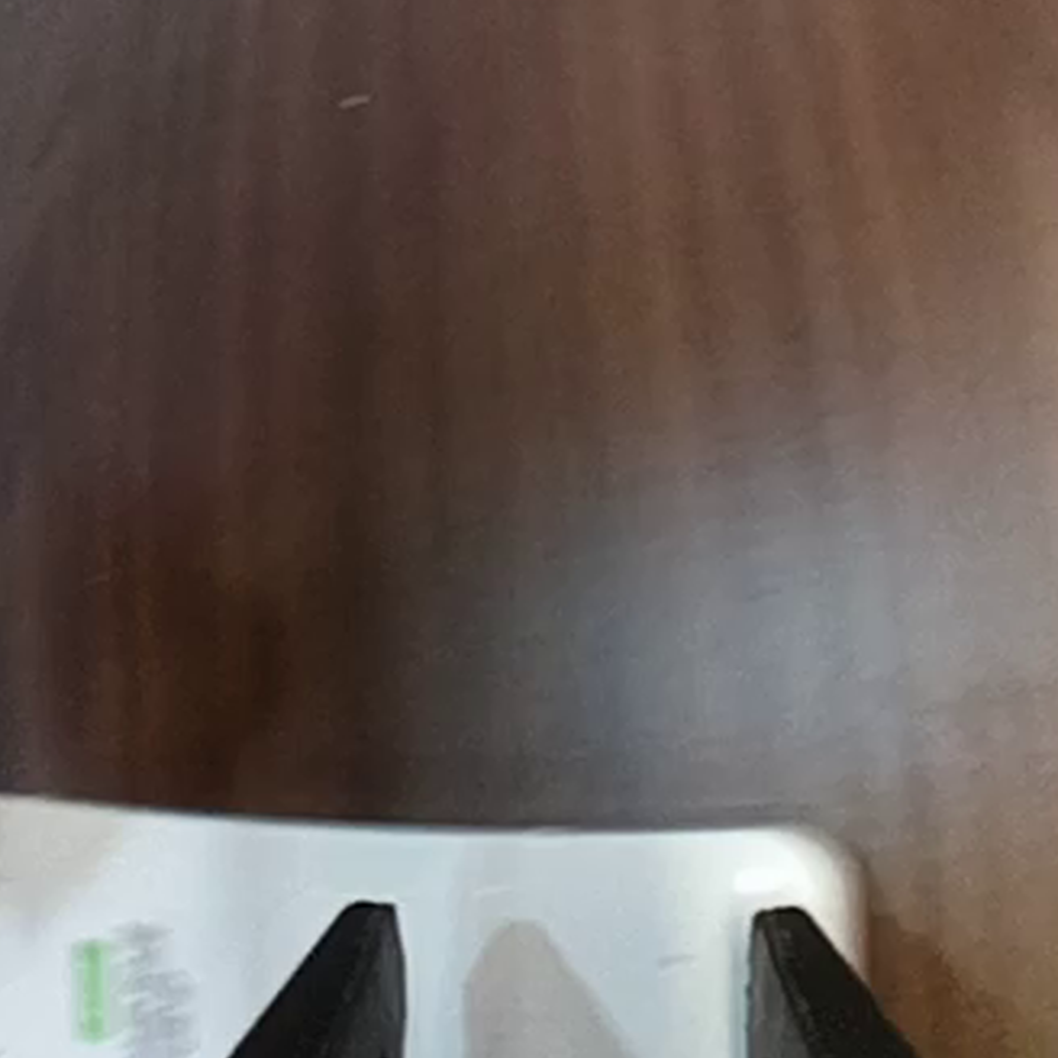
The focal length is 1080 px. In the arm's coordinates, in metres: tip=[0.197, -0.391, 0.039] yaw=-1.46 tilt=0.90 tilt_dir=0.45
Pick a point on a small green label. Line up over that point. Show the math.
Small green label: at (88, 959)
Where the gripper would land: (644, 936)
Offset right in the picture ≈ -0.079 m
Offset up in the picture ≈ -0.011 m
Picture right, in the arm's axes = (cos(yaw), sin(yaw)) = (cos(-1.46), sin(-1.46)) = (0.111, -0.994)
Picture up, in the arm's axes = (-sin(yaw), cos(yaw)) = (0.994, 0.111)
Move = offset right × picture right + offset up × picture up = -0.079 × (0.111, -0.994) + (-0.011) × (0.994, 0.111) = (-0.020, 0.077) m
New position = tip + move = (0.197, -0.391) + (-0.020, 0.077) = (0.177, -0.314) m
Length of the move = √((-0.020)² + 0.077²) = 0.080 m
Lined up already (within 0.02 m)? 0.080 ≥ 0.02, so no
